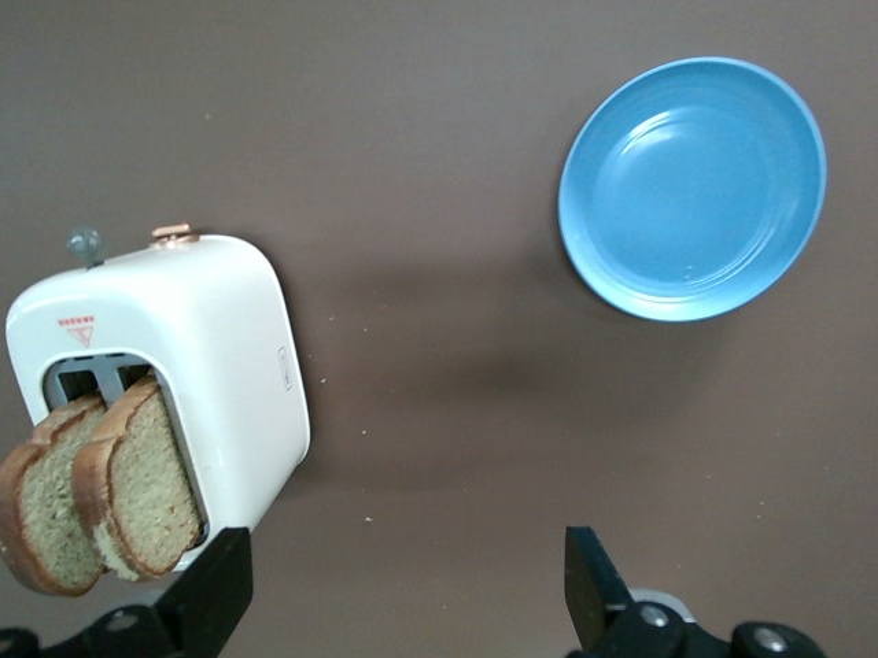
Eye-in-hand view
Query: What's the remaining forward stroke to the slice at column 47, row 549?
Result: 132 millimeters
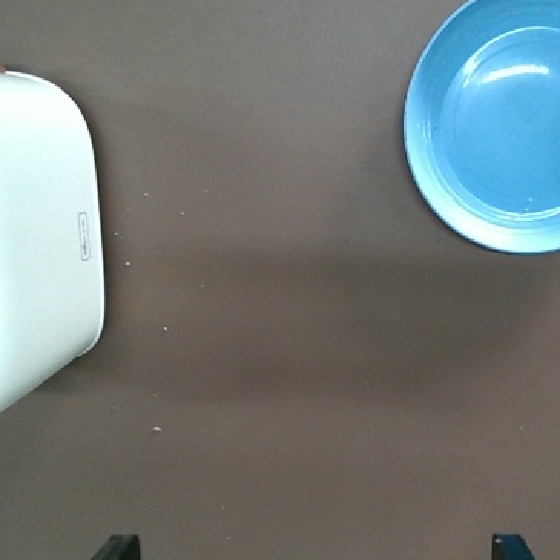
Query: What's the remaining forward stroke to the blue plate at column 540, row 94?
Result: 310 millimeters
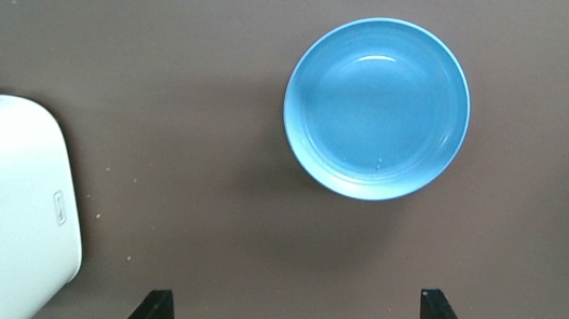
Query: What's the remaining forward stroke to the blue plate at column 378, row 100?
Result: 307 millimeters
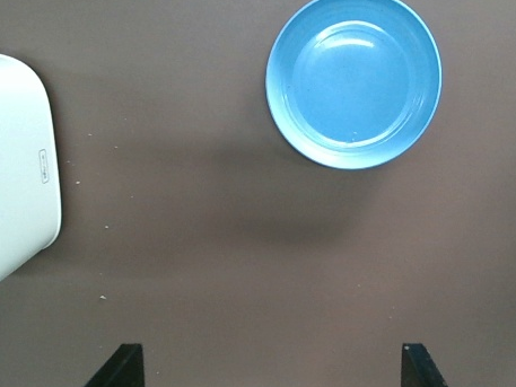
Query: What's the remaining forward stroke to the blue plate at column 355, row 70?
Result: 358 millimeters
